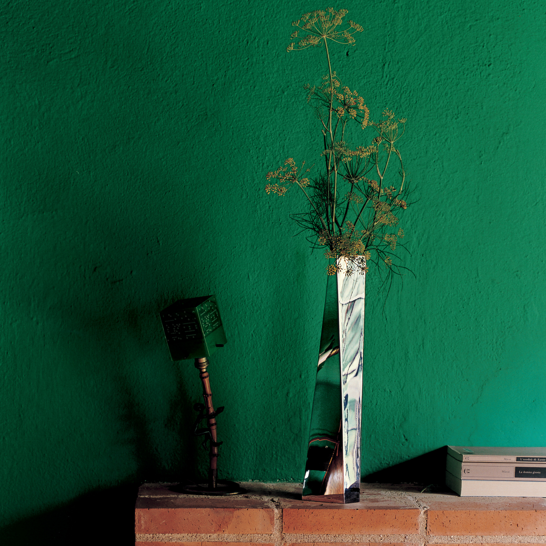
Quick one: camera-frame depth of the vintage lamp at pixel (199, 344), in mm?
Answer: 1153 mm
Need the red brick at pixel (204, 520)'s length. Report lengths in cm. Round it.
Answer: 24 cm
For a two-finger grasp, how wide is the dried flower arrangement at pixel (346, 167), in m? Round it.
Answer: 0.25 m
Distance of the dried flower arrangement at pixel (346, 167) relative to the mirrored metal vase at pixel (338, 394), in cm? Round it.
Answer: 42 cm
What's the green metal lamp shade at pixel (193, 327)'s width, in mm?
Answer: 119 mm
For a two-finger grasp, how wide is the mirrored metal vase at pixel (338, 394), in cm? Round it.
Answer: 8 cm
